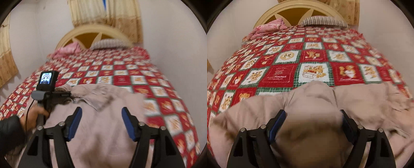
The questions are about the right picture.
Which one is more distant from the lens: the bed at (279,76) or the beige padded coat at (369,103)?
The bed

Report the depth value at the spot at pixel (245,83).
Around 18.5 centimeters

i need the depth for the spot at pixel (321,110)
Around 9.8 centimeters

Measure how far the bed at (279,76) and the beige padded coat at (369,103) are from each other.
Around 21.2 centimeters

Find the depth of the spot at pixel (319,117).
Around 9.1 centimeters

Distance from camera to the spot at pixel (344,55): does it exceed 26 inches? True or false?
False

